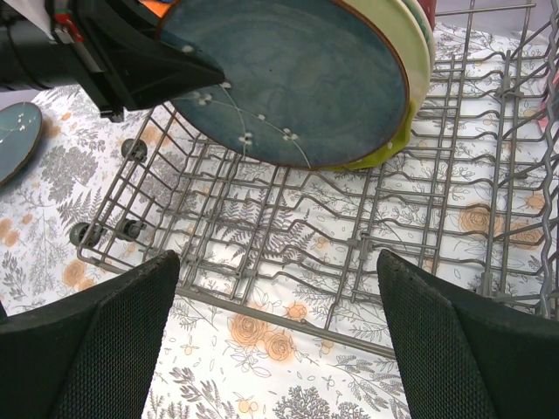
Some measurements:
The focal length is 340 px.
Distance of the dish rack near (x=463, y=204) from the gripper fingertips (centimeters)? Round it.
28 centimeters
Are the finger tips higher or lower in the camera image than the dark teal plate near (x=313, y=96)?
Lower
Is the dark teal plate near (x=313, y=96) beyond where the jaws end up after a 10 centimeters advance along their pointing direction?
Yes
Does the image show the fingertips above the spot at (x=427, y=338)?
Yes
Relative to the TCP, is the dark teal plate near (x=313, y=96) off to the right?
Yes
